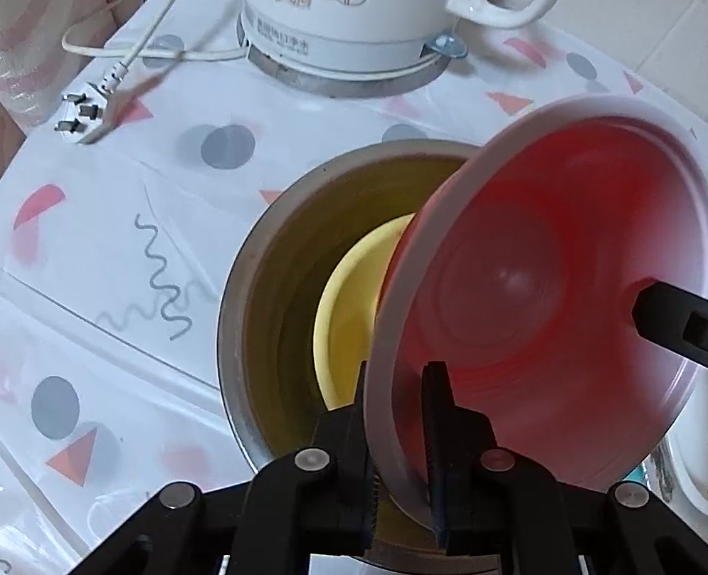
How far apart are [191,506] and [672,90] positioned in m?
0.464

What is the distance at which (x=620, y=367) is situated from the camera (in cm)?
12.7

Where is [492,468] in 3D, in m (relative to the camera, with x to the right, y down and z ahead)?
(0.025, 0.034, 0.073)

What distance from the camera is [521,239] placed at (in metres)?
0.124

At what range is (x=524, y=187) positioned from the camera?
112mm

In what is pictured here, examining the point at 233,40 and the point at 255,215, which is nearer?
the point at 255,215

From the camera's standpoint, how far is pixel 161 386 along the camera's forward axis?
185 mm

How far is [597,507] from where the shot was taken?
0.212 feet

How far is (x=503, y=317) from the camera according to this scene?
0.135 m

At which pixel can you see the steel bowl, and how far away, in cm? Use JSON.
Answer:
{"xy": [260, 302], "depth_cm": 15.7}

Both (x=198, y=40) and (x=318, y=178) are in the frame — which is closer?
(x=318, y=178)

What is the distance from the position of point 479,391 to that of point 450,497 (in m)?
0.076

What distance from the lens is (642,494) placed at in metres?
0.059

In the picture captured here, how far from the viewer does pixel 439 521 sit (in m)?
0.069

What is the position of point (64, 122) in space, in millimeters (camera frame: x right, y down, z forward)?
(-171, -90, 199)

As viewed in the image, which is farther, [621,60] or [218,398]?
[621,60]

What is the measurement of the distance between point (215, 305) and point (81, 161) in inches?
5.02

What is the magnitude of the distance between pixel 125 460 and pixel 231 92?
0.692ft
